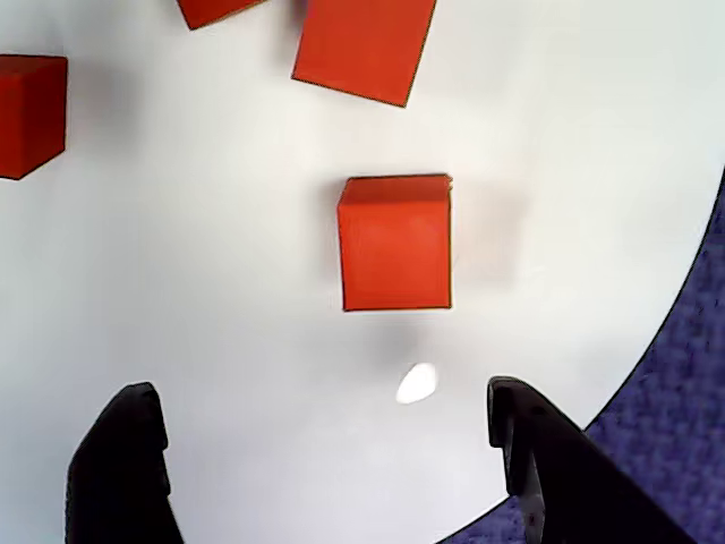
Operator: Depth reading at the point at (69,67) in millimeters? Digits only.
Robot: 123
Operator: Depth reading at the point at (386,116) in millimeters? Digits only.
Robot: 130
Operator: Depth reading at the point at (295,30) in millimeters? Digits only.
Robot: 123
Operator: Depth reading at the point at (427,255) in millimeters? Digits only.
Robot: 119
Operator: Depth reading at the point at (31,184) in millimeters? Digits only.
Robot: 132
Operator: Depth reading at the point at (414,171) in millimeters? Digits only.
Robot: 135
